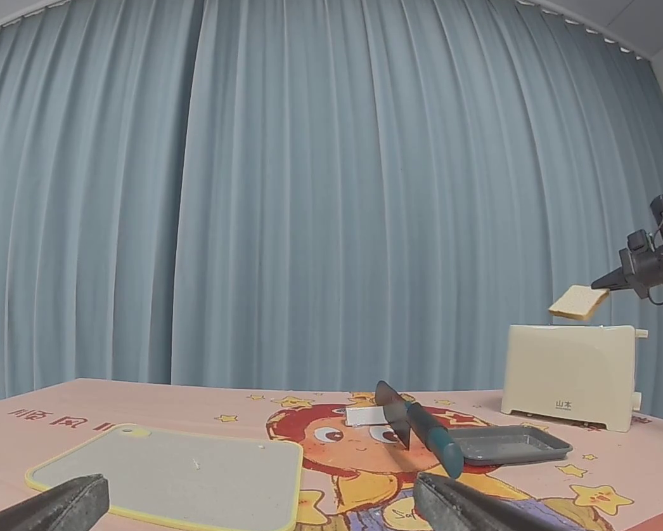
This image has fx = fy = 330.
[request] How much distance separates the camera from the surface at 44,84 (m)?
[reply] 1.23 m
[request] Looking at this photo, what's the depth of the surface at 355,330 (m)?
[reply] 1.24 m
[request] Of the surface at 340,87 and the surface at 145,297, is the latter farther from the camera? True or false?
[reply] false
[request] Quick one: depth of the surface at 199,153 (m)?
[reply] 1.25 m
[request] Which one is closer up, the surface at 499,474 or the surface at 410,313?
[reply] the surface at 499,474
